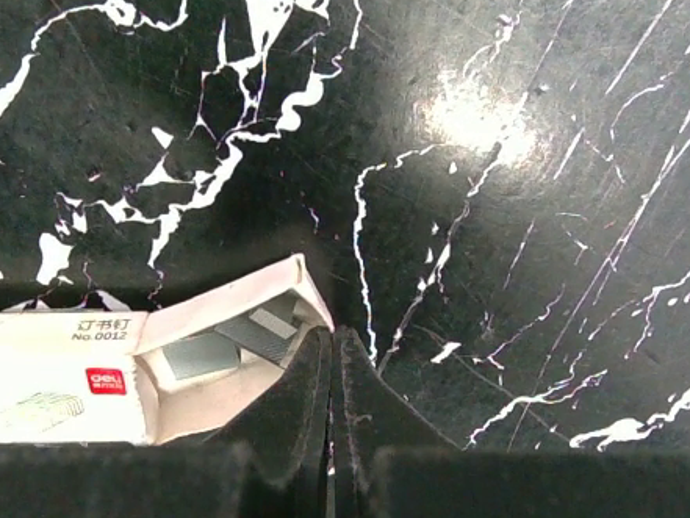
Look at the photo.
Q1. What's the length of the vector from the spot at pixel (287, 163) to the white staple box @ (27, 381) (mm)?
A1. 77 millimetres

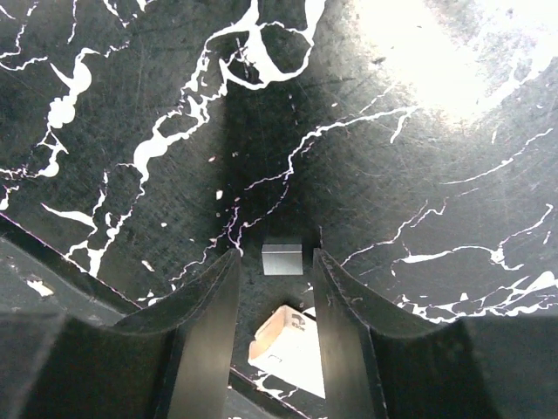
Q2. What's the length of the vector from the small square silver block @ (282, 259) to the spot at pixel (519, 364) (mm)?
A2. 119 millimetres

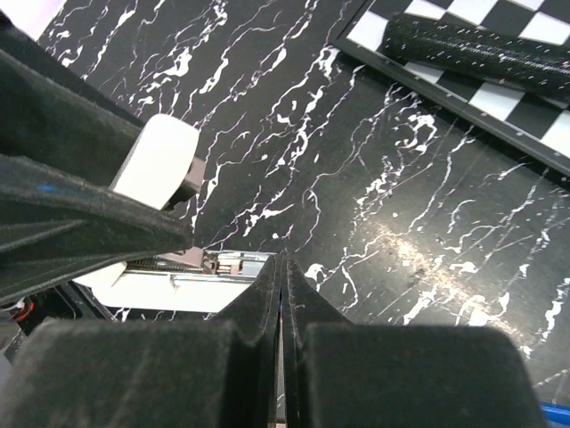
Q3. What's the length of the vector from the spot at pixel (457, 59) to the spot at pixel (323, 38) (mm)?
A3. 155 millimetres

